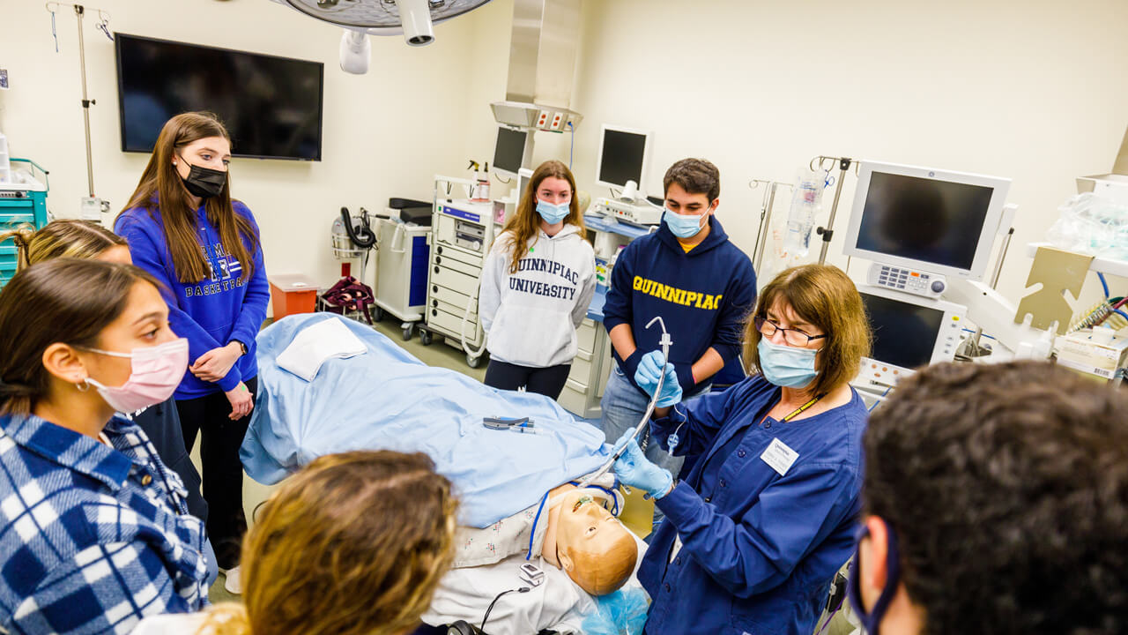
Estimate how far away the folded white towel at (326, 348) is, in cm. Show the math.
Opposite edges: (280, 367), (352, 331)
Real span ≈ 33.4 cm
Apparent span = √((352 - 280)² + (367 - 331)²) = 80 px
Focal length ≈ 630 px
Distance from the camera = focal length · real span / apparent span = 630 · 33.4 / 80 = 263.0 cm
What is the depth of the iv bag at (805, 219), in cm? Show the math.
Opposite edges: (812, 170), (792, 259)
Real span ≈ 41.5 cm
Apparent span = √((812 - 792)² + (259 - 170)²) = 91 px
Distance from the camera = focal length · real span / apparent span = 630 · 41.5 / 91 = 287.3 cm
